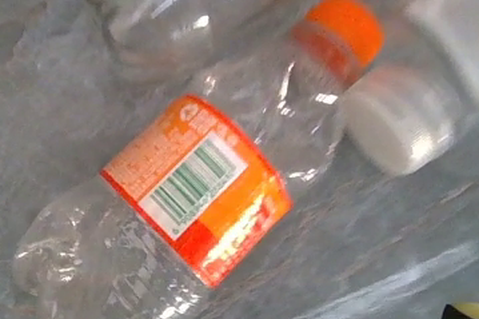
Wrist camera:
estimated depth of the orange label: 6.4 inches.
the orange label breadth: 2.0 inches.
